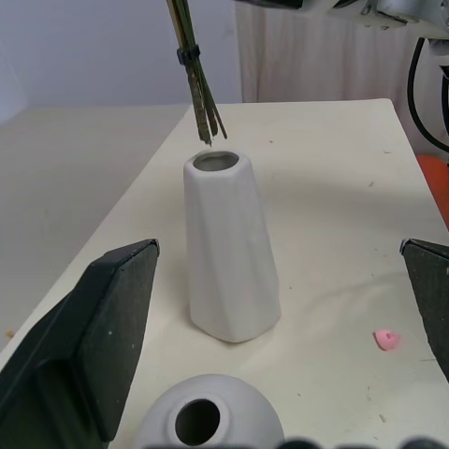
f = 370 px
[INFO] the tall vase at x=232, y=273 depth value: 25.1 cm.
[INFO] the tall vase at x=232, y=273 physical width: 5.7 cm.
